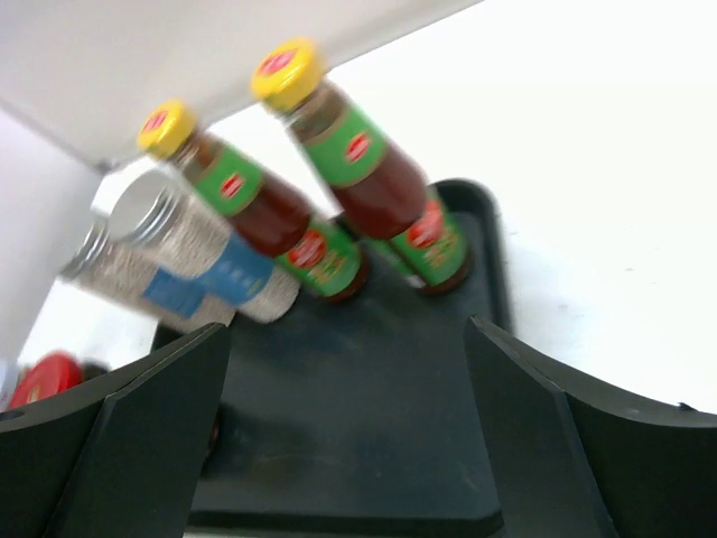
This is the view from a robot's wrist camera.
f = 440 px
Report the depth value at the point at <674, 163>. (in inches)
10.8 in
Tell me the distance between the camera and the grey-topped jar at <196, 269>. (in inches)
12.6 in
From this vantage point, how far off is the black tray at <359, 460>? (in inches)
11.5 in
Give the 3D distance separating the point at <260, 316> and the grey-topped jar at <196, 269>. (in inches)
3.2 in
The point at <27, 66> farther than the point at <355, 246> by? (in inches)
11.2 in
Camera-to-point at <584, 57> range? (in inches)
13.8 in
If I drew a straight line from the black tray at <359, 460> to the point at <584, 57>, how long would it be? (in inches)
13.9 in
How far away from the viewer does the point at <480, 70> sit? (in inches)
15.9 in
